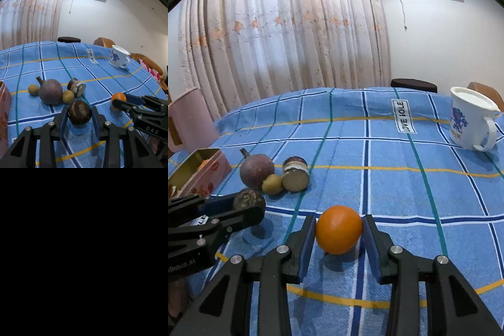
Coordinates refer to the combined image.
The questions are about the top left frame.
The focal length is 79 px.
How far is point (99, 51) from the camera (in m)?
0.38
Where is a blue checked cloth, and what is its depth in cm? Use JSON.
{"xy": [94, 80], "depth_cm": 24.1}
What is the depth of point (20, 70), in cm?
21.3
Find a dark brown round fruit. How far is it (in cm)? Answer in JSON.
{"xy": [79, 112], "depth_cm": 10.9}
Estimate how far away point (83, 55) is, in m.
0.35
